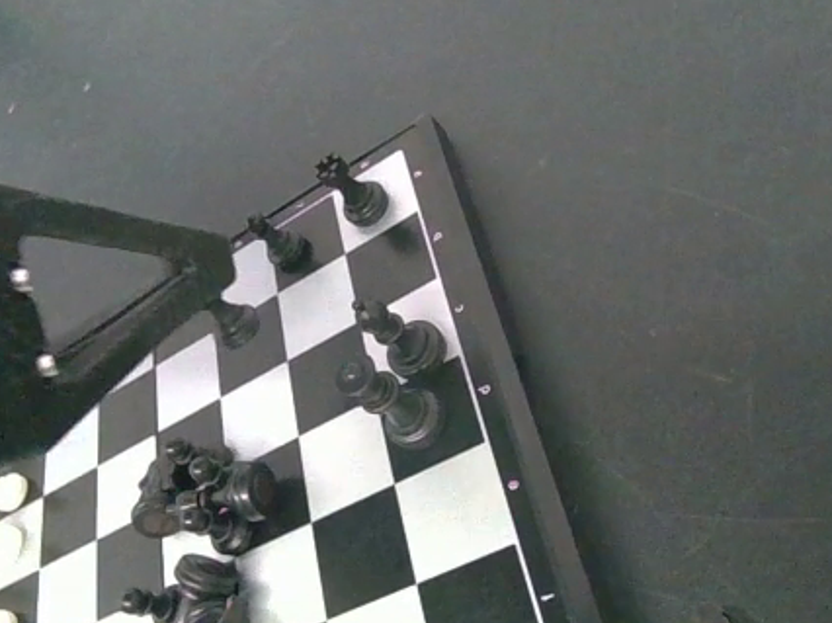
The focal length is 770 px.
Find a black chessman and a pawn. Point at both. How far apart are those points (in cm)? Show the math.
Black chessman: at (364, 196), depth ≈ 27.2 cm
Pawn: at (411, 413), depth ≈ 22.4 cm
Gap across the image ≈ 7.8 cm
Depth gap = 27.2 - 22.4 = 4.8 cm
Total distance = √(gap across the image² + depth gap²) = √(7.8² + 4.8²) = 9.2 cm
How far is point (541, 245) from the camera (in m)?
0.259
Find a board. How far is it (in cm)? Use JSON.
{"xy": [424, 579], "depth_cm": 21.4}
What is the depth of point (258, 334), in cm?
28.6
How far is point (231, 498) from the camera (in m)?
0.239
